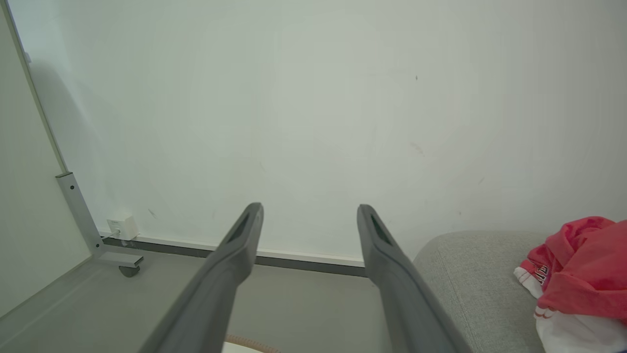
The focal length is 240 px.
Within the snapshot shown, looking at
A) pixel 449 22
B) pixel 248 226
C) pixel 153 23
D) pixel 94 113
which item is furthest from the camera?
pixel 94 113

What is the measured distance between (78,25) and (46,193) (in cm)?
50.9

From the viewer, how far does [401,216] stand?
27.22 inches

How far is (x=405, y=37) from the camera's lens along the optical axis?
51.0cm

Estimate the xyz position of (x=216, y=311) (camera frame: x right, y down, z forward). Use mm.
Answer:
(-27, 32, 66)

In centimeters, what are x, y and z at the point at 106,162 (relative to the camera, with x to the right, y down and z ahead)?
(-74.0, -12.0, 84.6)

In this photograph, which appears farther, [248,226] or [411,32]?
[411,32]

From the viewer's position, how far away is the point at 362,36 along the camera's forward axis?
527 mm

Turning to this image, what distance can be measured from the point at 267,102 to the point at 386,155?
1.134 feet

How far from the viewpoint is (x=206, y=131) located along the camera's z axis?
708 millimetres

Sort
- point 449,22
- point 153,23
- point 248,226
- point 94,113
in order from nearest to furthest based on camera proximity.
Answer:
point 248,226 → point 449,22 → point 153,23 → point 94,113

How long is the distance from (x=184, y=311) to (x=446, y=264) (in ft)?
1.32

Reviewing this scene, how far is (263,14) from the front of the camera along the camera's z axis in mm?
550

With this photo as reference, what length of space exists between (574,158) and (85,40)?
4.415 feet

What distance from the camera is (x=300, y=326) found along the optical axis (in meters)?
0.65

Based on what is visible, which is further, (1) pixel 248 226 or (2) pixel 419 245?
(2) pixel 419 245

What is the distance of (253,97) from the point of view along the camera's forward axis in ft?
2.09

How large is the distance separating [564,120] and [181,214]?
1.12 meters

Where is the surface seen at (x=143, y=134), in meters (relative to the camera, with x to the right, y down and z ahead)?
(-0.541, -0.196, 0.761)

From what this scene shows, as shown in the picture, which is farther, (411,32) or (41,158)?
(41,158)

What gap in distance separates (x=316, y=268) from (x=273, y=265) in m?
0.16

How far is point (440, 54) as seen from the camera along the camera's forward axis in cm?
50.9

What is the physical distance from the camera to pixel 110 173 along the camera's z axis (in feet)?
2.83
